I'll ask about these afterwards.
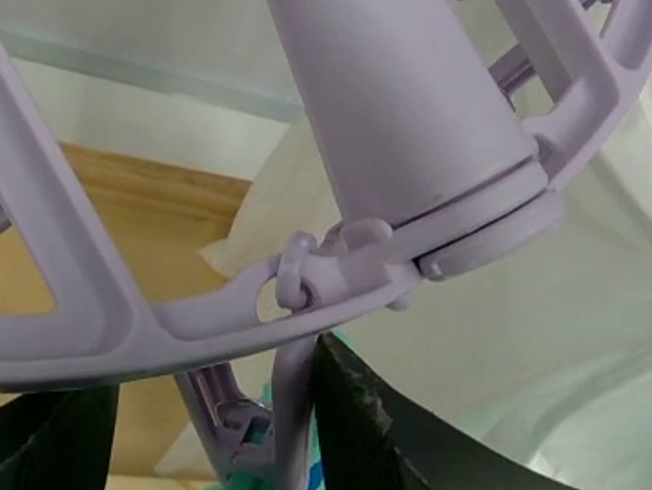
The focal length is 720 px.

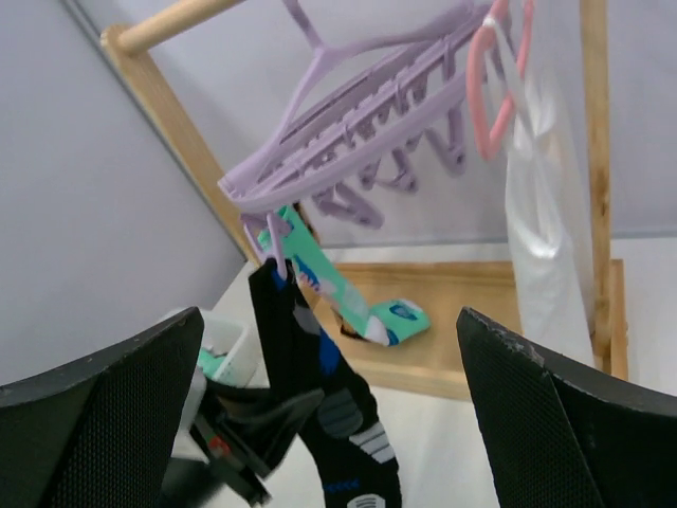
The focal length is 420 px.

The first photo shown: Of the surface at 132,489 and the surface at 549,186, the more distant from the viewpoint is the surface at 132,489.
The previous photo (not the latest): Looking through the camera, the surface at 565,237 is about 23.8 cm away.
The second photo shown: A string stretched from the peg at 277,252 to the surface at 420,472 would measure 36.9 cm.
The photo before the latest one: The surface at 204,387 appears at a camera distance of 13.3 cm.
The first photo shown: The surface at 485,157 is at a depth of 11.1 cm.
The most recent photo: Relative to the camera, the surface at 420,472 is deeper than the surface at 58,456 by 46.8 cm.
